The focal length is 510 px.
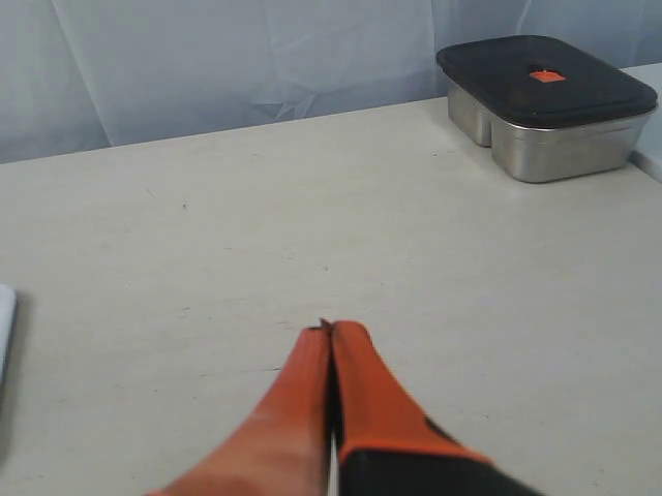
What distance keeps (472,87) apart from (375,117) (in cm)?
15.3

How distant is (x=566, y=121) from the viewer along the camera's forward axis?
17.32 inches

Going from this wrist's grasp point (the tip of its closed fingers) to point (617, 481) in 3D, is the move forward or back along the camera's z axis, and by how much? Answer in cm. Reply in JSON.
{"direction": "forward", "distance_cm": 13.6}

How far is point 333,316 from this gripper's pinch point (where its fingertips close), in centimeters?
24.8

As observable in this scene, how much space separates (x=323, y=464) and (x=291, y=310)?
1.018 feet

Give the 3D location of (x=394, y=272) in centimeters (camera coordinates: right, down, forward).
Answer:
(5.1, 3.6, 39.9)

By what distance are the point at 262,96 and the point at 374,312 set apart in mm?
430

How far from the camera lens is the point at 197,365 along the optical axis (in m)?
0.343

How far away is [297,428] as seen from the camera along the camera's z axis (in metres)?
0.076

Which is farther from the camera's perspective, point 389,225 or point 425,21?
point 425,21

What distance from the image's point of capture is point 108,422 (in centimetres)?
31.4

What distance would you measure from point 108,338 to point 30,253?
160 mm

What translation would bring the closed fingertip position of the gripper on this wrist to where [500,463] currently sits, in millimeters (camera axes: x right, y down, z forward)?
(88, 90, 149)

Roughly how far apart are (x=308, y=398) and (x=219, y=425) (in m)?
0.245

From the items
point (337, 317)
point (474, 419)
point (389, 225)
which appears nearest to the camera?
point (474, 419)

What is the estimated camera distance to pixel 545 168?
47.1cm

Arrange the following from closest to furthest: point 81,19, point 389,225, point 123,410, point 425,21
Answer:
point 123,410
point 389,225
point 81,19
point 425,21

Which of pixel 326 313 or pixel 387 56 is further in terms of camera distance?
pixel 387 56

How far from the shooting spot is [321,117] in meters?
0.664

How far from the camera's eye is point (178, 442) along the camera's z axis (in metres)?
0.297

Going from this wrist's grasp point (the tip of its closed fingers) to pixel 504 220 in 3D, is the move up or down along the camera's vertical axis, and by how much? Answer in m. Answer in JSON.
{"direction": "up", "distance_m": 0.039}

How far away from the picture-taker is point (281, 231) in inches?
18.10

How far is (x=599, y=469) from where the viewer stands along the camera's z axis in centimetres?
26.2

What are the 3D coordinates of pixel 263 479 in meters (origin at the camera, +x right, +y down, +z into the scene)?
(-0.008, 0.031, 0.062)

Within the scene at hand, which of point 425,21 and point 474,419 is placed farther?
point 425,21

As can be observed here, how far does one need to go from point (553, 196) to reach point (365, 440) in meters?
0.442

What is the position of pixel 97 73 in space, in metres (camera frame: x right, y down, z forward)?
(-0.294, -0.193, 0.651)
